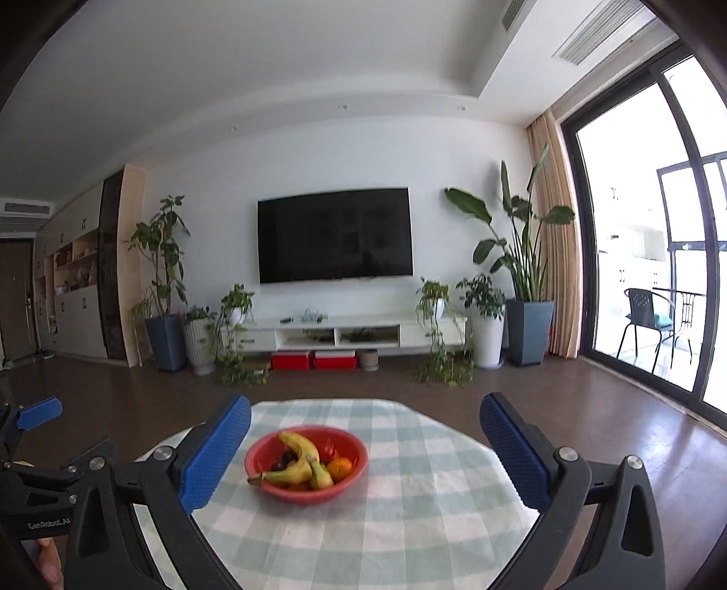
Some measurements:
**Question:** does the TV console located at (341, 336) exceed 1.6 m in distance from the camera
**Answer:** Yep

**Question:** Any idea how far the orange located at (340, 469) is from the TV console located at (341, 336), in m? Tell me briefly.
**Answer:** My estimate is 1.99 m.

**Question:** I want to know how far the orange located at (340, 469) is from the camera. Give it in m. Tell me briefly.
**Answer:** 0.37 m or so.

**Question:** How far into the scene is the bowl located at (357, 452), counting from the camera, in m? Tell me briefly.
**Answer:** Close to 0.41 m.

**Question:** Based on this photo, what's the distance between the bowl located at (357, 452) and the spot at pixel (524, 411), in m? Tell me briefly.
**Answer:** The distance is about 1.41 m.

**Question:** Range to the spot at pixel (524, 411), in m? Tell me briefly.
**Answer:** Roughly 1.39 m from the viewpoint.

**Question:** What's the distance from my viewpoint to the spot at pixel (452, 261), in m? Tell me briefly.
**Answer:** Approximately 2.32 m.

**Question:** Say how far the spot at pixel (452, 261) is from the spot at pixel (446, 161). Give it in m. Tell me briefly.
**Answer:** Estimated: 0.97 m.

